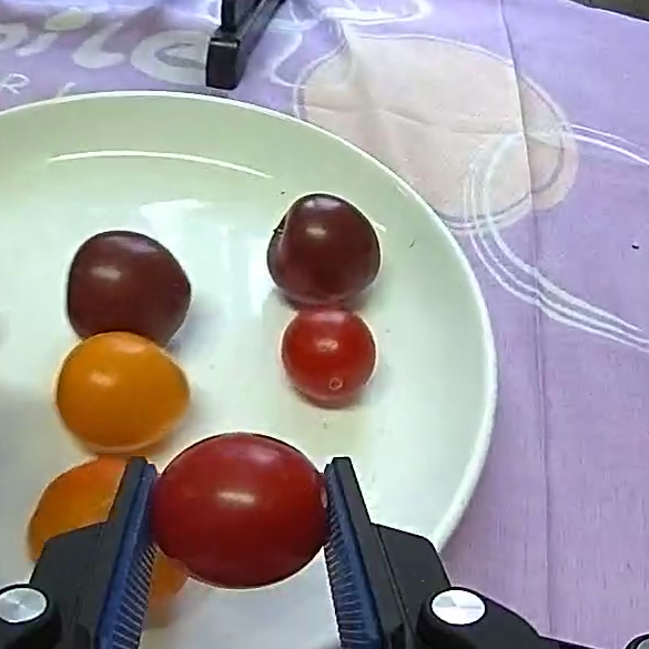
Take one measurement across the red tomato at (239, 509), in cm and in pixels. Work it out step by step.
Physical size ~ 2.6 cm
Endpoints: (239, 433), (239, 588)
Apparent size = 588 - 433 = 155 px
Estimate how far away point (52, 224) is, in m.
0.277
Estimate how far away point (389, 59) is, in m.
0.373
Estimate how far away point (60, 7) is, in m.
0.439
